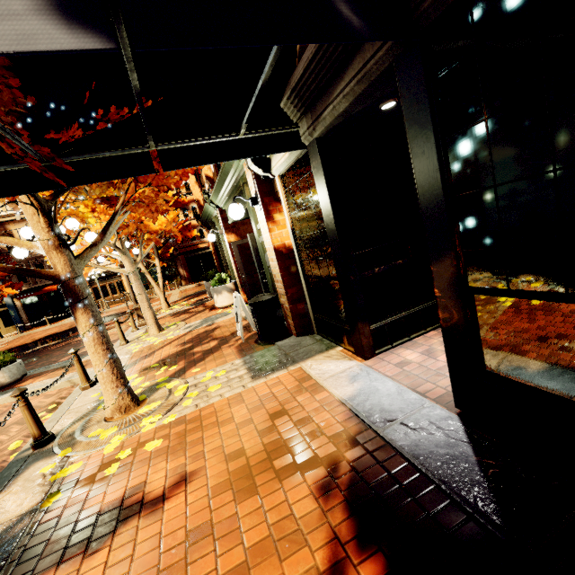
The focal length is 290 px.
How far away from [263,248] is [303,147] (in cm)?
314

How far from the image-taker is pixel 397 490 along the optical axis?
6.79 feet

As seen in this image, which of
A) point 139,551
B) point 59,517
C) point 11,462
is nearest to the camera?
point 139,551

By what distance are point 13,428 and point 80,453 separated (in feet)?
9.88

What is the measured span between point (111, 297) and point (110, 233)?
28.8m

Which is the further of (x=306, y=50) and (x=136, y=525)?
(x=306, y=50)

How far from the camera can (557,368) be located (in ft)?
6.10

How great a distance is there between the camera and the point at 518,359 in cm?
208

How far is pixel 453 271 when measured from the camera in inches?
89.4

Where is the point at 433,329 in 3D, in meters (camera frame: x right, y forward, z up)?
(2.24, 4.40, -0.64)

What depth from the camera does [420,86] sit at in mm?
2068

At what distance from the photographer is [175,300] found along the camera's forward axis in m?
18.8

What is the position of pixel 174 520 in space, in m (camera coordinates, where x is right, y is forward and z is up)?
(-0.90, 2.29, -1.86)

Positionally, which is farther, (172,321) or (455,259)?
(172,321)

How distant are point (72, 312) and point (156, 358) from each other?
306 cm

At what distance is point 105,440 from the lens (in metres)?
3.69

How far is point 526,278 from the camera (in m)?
1.84

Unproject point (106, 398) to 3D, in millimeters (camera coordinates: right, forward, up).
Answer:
(-2688, 4270, -1648)

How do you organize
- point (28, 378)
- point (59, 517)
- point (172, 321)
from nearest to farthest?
point (59, 517)
point (28, 378)
point (172, 321)

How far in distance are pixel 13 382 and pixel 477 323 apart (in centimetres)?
1064

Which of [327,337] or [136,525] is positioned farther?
[327,337]

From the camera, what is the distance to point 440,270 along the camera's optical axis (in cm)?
238

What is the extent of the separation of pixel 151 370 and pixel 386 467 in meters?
5.26
